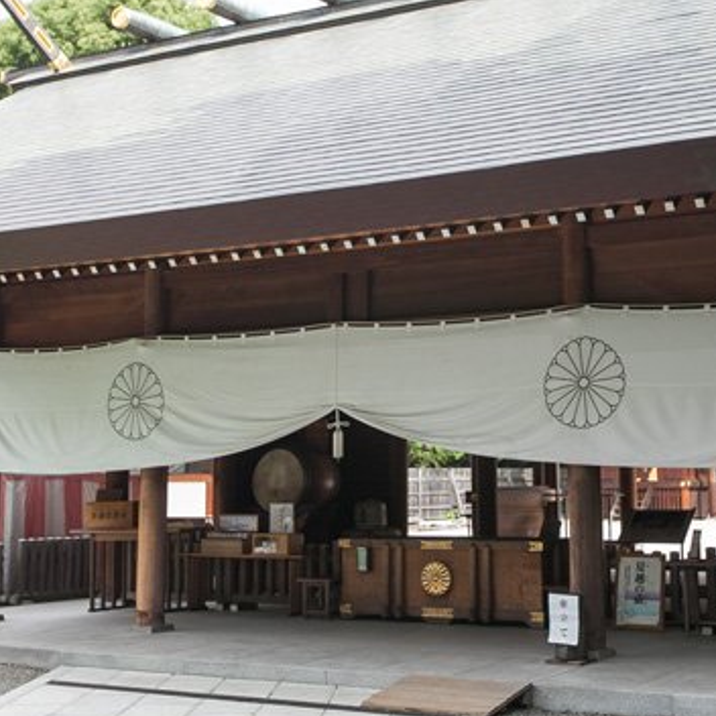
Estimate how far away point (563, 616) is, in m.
8.22
